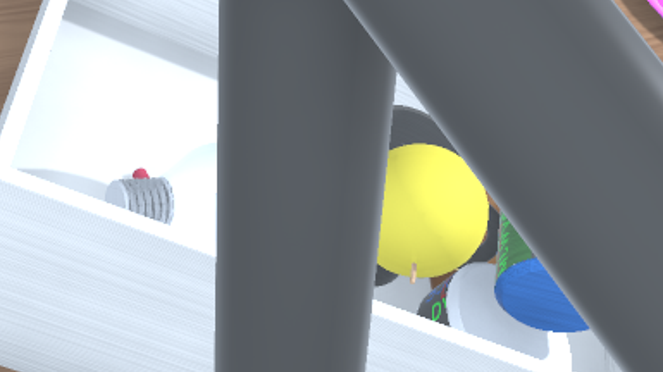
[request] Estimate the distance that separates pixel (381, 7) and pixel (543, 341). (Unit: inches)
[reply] 18.9 inches
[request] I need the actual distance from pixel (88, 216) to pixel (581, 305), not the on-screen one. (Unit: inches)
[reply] 12.7 inches
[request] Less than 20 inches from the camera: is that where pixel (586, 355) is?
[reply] no
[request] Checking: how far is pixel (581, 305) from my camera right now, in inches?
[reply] 9.5 inches
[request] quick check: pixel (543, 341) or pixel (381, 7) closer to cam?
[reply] pixel (381, 7)
